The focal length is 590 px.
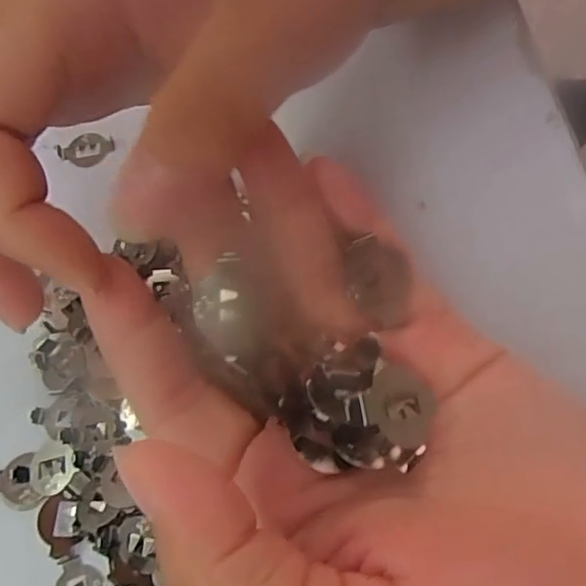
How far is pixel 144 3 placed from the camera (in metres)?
0.115

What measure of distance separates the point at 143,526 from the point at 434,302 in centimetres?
10.7

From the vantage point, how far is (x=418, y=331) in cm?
13.6

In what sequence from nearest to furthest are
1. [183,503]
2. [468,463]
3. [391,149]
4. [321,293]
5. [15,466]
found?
1. [183,503]
2. [468,463]
3. [321,293]
4. [15,466]
5. [391,149]

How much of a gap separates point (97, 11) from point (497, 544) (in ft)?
0.396

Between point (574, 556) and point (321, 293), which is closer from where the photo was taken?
point (574, 556)

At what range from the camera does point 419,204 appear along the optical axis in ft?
0.733

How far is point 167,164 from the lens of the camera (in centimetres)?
11.1

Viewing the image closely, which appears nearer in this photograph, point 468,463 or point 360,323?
point 468,463

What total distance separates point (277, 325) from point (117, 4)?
2.85 inches

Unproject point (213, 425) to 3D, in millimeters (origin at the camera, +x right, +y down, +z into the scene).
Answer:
(-17, 29, 128)

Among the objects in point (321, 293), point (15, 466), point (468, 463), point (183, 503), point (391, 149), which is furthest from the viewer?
point (391, 149)

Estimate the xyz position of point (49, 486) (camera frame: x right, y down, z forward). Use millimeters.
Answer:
(-78, 62, 188)

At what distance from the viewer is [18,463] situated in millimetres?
195

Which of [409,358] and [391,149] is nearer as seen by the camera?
[409,358]

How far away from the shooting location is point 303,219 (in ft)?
0.438

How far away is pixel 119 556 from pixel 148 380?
7.4 centimetres

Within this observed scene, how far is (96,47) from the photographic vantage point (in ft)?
0.375

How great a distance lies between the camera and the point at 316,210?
0.441 feet

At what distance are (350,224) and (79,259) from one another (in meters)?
0.061

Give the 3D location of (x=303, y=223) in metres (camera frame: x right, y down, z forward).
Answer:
(0.002, -0.016, 0.134)

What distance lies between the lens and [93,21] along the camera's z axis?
113 mm

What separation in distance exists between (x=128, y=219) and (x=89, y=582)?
0.128 meters
